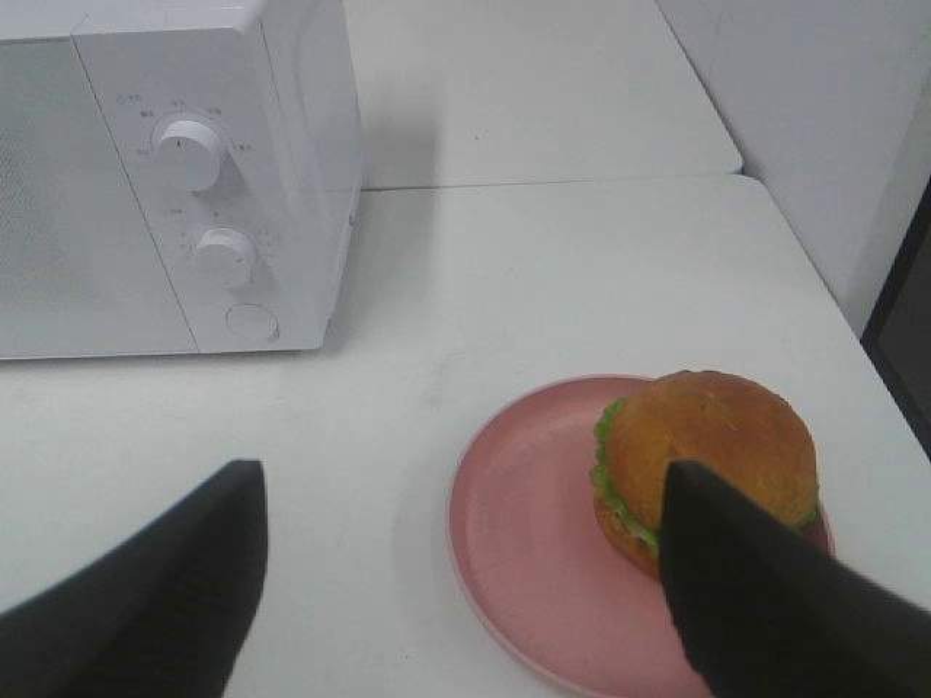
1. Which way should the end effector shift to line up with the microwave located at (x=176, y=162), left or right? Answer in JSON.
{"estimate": "left"}
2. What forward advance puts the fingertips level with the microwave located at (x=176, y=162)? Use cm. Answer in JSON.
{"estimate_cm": 32.6}
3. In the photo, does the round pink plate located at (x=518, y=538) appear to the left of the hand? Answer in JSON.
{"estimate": false}
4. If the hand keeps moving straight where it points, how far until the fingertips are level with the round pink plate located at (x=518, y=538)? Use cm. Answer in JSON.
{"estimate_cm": 25.1}
